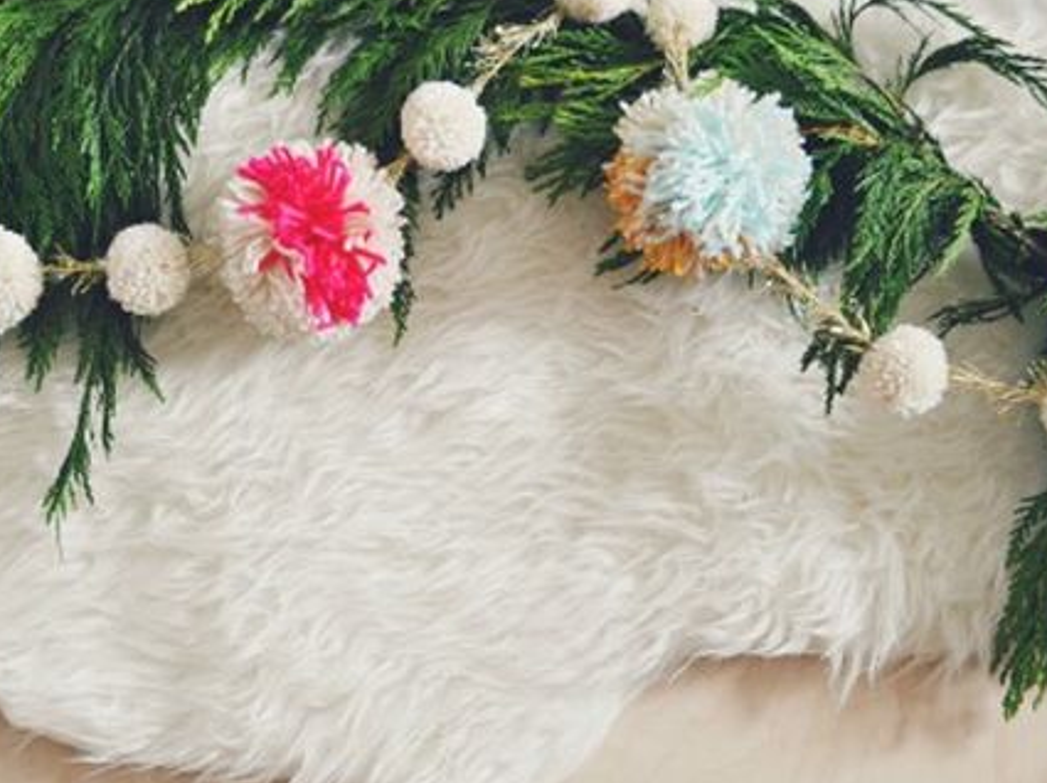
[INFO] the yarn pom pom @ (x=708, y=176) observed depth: 104.4 centimeters
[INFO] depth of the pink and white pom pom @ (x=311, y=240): 106.1 centimeters
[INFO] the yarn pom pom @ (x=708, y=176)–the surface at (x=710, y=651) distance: 18.4 centimeters
